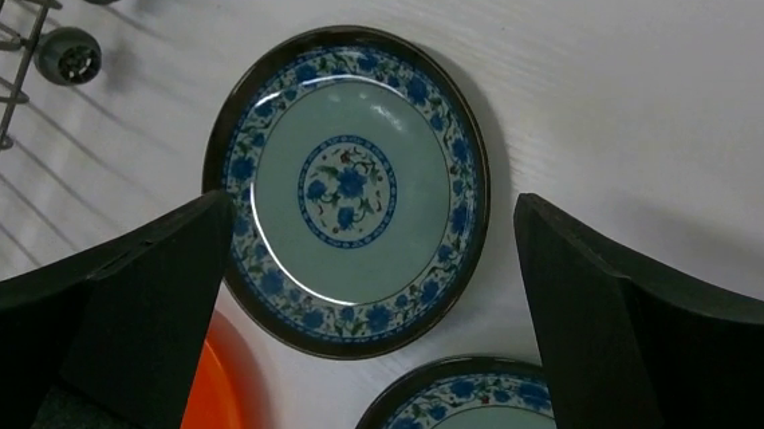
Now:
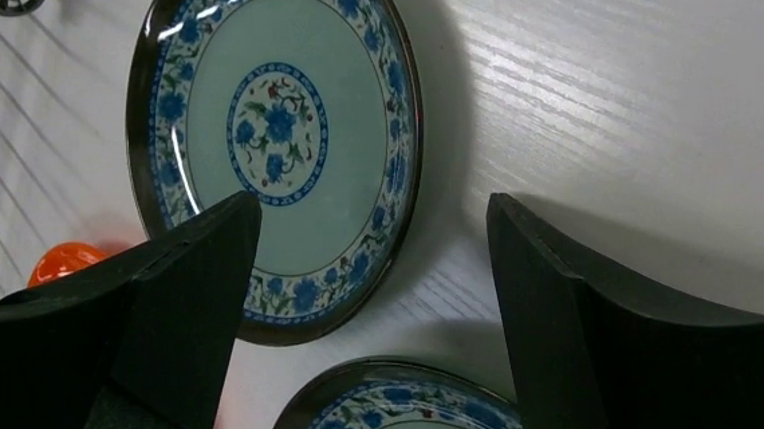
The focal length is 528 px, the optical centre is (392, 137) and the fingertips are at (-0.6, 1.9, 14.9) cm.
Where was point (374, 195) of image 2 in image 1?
[439, 236]
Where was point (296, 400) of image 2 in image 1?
[377, 402]
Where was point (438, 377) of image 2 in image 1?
[502, 365]
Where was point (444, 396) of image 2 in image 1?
[502, 382]
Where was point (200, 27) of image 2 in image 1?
[274, 104]
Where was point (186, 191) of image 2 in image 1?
[257, 239]
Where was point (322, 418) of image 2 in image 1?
[395, 417]
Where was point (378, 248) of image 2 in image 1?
[448, 275]
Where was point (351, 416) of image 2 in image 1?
[420, 412]
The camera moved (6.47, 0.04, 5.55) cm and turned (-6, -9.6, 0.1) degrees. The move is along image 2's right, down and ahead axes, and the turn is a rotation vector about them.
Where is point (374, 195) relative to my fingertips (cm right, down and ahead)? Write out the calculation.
In image 1: (439, 236)
Lens distortion: small
Corrected for the turn = (439, 236) rotated by (6, 9.6, -0.1) degrees = (529, 181)
Disparity in x = 529 - 374 = 155 px
Pixels from centre = 529 - 392 = 137 px
Depth = (focal length * move right - pixels from centre * move ahead) / disparity = (528 * 6.47 - 137 * 5.55) / 155 = (3416.16 - 760.35) / 155 = 2655.81 / 155 = 17.1 cm
Right of the camera = (x - centre x) * depth / focal length = (374 - 392) * 17.1 / 528 = -0.6 cm
Down from the camera = (y - centre y) * depth / focal length = (195 - 137) * 17.1 / 528 = 1.9 cm
From the fingertips = (right, down, depth) - fingertips = (-0.6, 1.9, 17.1) - (-0.6, 1.9, 14.9) = (0.0, 0.0, 2.2) cm
Between the fingers? maybe
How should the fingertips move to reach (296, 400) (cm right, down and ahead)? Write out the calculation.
In image 1: (377, 402)
Lens distortion: small
Corrected for the turn = (377, 402) rotated by (6, 9.6, -0.1) degrees = (465, 338)
Disparity in x = 465 - 296 = 169 px
Pixels from centre = 465 - 392 = 73 px
Depth = (focal length * move right - pixels from centre * move ahead) / disparity = (528 * 6.47 - 73 * 5.55) / 169 = (3416.16 - 405.15) / 169 = 3011.01 / 169 = 17.8 cm
Right of the camera = (x - centre x) * depth / focal length = (296 - 392) * 17.8 / 528 = -3.2 cm
Down from the camera = (y - centre y) * depth / focal length = (400 - 137) * 17.8 / 528 = 8.9 cm
From the fingertips = (right, down, depth) - fingertips = (-3.2, 8.9, 17.8) - (-0.6, 1.9, 14.9) = (-2.6, 7.0, 2.9) cm
Between the fingers? no
